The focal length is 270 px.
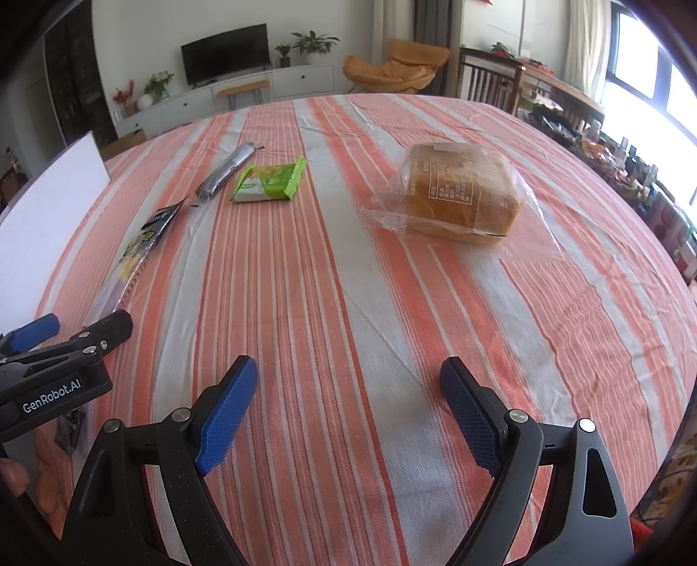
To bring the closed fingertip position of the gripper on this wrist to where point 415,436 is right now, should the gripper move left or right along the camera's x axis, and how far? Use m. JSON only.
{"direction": "right", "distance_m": 0.029}

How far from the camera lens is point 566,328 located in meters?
0.125

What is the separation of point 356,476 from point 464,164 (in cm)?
17.0

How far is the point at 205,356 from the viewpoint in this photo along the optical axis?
4.87 inches

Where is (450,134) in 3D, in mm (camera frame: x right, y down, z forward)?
(146, -212, 309)

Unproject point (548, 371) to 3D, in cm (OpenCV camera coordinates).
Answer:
(11.2, 4.6, 11.1)

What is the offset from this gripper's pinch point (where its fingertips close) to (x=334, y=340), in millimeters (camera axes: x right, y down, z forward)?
(-6, -10, 1)

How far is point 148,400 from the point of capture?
105mm

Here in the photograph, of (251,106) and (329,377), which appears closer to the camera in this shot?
(329,377)

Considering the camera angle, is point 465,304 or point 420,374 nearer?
point 420,374

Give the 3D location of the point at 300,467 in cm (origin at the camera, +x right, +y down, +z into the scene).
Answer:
(-1.8, 7.5, 9.3)

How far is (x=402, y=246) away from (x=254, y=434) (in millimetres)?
138

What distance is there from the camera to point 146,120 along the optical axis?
1.786 meters

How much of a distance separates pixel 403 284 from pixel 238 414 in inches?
4.27

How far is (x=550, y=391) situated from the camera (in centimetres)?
10.4

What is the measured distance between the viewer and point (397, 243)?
0.561ft

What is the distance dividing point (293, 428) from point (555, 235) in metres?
0.246

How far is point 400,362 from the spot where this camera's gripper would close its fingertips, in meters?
0.026

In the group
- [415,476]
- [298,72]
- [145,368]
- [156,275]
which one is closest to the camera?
[415,476]

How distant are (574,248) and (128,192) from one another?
500mm

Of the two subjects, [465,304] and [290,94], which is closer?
[465,304]

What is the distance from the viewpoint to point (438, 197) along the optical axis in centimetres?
12.7

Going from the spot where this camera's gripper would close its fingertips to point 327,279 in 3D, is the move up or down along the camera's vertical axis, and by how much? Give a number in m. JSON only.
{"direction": "up", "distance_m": 0.041}

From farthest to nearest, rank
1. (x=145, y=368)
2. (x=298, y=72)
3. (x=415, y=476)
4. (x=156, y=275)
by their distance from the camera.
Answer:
(x=298, y=72)
(x=156, y=275)
(x=145, y=368)
(x=415, y=476)

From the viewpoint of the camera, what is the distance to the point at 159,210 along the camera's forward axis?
0.211 m

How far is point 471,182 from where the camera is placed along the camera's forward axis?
0.123 metres

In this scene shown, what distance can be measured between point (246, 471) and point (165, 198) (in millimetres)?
263
